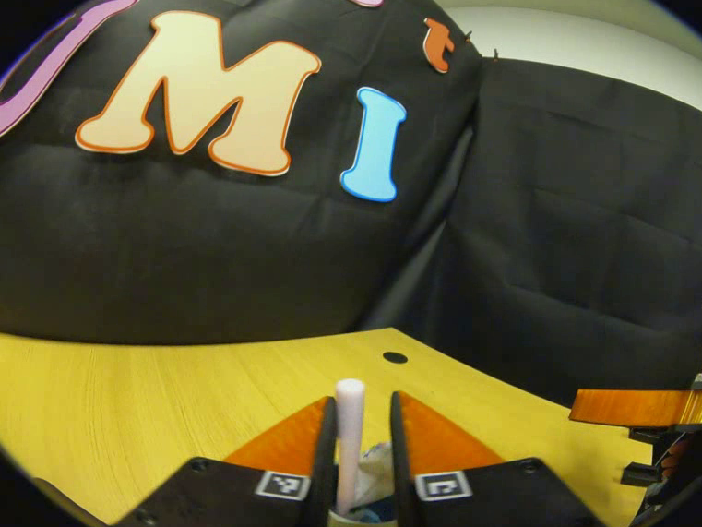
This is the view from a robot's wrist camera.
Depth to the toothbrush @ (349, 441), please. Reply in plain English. It's about 121 millimetres away.
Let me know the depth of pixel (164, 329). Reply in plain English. About 404 millimetres.
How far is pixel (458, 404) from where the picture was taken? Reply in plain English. That's 419 millimetres.
